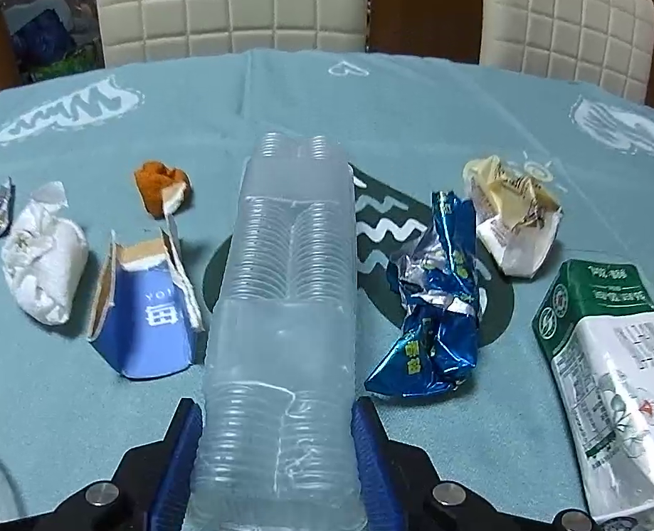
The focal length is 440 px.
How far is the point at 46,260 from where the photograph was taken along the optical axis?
0.569ft

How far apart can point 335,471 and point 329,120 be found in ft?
0.95

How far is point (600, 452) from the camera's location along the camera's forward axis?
12.4 centimetres

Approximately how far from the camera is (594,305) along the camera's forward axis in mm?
148

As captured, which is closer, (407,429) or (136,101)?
(407,429)

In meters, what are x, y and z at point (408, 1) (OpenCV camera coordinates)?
(0.373, -1.128, 1.611)

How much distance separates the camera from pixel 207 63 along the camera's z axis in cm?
45.9

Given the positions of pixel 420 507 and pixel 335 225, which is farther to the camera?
pixel 335 225

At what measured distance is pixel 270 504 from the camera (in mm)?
97

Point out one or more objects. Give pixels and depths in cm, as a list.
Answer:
- crumpled blue foil wrapper [433, 314]: 16.2 cm
- orange scrap [159, 186]: 22.7 cm
- green-and-white milk carton [625, 393]: 11.9 cm
- torn blue carton [149, 322]: 17.6 cm
- cream paper wrapper [515, 215]: 21.6 cm

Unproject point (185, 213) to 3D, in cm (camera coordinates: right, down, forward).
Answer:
(-7.9, -3.1, 23.9)

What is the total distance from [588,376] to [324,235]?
11.1 centimetres

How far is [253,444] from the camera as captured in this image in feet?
0.33

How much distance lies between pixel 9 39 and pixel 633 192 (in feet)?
8.21

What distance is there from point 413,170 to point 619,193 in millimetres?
184

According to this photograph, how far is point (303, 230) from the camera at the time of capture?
0.16m

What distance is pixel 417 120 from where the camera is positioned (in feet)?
1.15

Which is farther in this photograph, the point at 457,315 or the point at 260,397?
the point at 457,315
